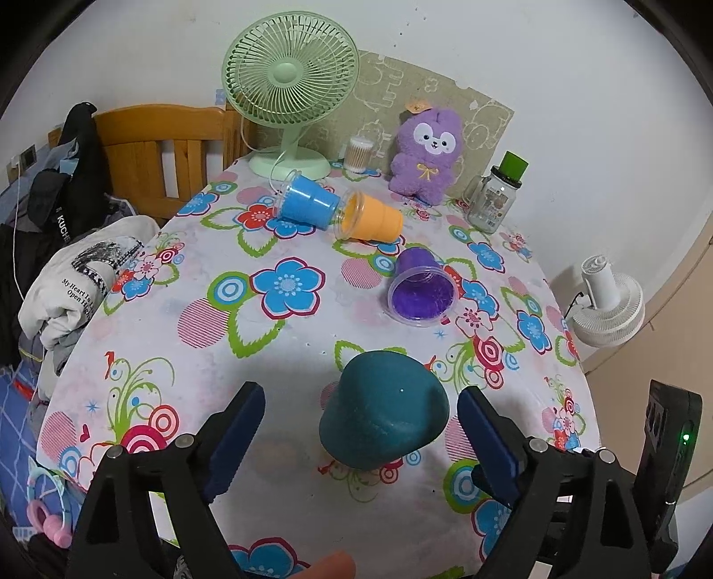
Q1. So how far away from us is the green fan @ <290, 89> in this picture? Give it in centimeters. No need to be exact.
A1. It's about 30 centimeters away.

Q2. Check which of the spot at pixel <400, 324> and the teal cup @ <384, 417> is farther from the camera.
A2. Probably the spot at pixel <400, 324>.

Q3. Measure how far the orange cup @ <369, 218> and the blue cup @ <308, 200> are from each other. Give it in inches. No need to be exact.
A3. It comes to 3 inches.

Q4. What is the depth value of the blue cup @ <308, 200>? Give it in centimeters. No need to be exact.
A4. That's 35 centimeters.

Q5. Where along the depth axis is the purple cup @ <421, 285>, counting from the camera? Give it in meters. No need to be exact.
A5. Its depth is about 0.34 meters.

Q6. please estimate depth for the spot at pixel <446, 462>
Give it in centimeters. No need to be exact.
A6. It's about 22 centimeters away.

